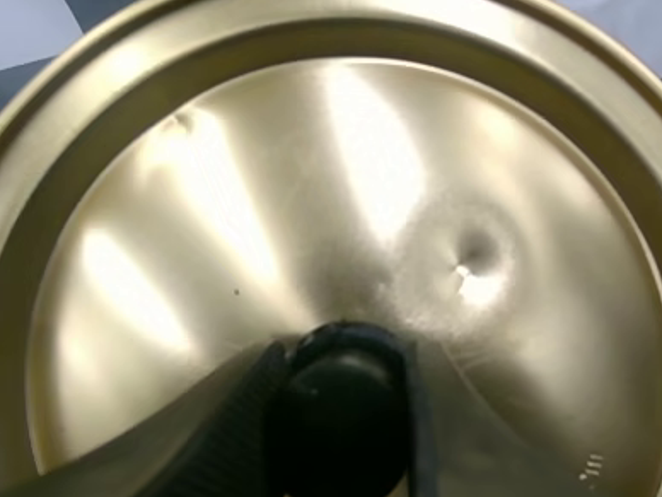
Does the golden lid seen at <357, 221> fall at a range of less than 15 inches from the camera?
Yep
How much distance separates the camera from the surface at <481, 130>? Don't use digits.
Six inches
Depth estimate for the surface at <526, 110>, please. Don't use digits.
Six inches
